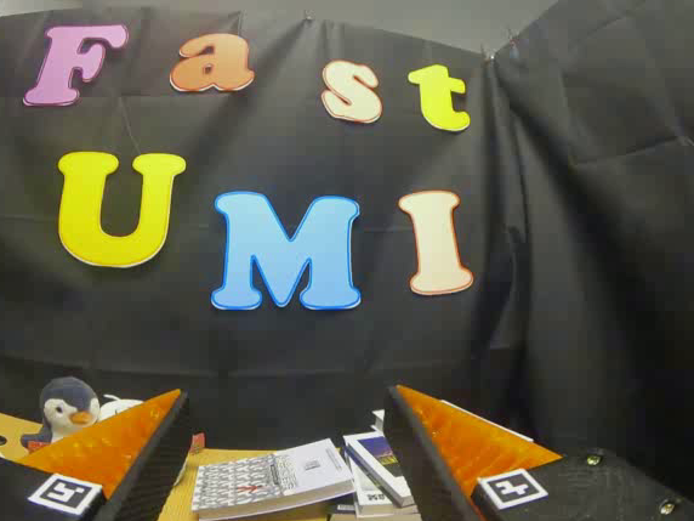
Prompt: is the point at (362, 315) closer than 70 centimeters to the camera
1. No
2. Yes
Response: 1.

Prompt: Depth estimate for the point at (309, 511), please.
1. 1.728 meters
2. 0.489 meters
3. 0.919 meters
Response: 2.

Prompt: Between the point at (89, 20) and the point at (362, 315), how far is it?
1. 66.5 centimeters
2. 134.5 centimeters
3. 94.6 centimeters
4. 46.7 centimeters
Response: 2.

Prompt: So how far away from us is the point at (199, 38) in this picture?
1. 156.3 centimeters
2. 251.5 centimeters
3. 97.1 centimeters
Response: 3.

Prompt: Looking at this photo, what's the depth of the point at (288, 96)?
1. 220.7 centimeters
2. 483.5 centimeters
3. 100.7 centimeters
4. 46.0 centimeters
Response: 3.

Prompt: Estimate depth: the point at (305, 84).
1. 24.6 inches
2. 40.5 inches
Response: 2.

